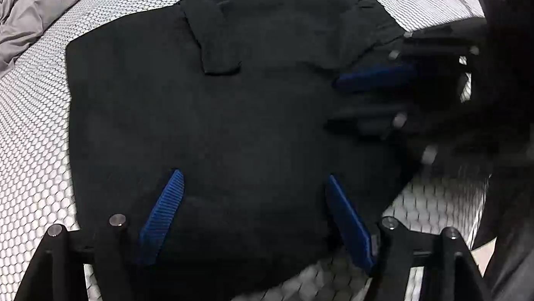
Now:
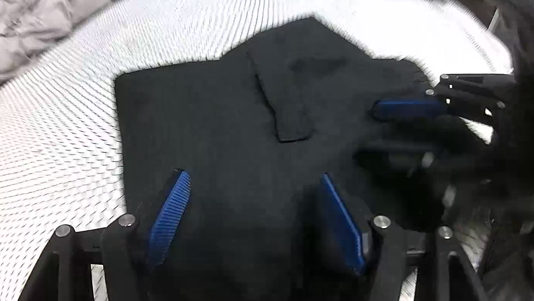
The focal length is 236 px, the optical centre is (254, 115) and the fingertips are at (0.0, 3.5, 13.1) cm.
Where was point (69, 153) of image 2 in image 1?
[36, 127]
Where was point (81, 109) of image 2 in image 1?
[47, 89]
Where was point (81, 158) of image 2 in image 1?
[46, 128]
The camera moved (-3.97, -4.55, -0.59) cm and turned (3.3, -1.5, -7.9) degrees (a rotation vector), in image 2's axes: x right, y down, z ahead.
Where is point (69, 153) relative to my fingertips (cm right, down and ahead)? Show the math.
Same point in image 1: (36, 127)
Lens distortion: too large to triangulate
Estimated depth ≈ 17.4 cm
Right of the camera ≈ -18.0 cm
Down from the camera ≈ 3.7 cm
Offset = (right, down, depth) - fingertips = (-18.0, 3.7, 17.4) - (0.0, 3.5, 13.1) = (-18.0, 0.2, 4.3) cm
Between the fingers? no
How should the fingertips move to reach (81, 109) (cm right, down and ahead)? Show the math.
Same point in image 1: (47, 89)
Lens distortion: too large to triangulate
Estimated depth ≈ 21.2 cm
Right of the camera ≈ -19.5 cm
Down from the camera ≈ -0.7 cm
Offset = (right, down, depth) - fingertips = (-19.5, -0.7, 21.2) - (0.0, 3.5, 13.1) = (-19.5, -4.2, 8.1) cm
Between the fingers? no
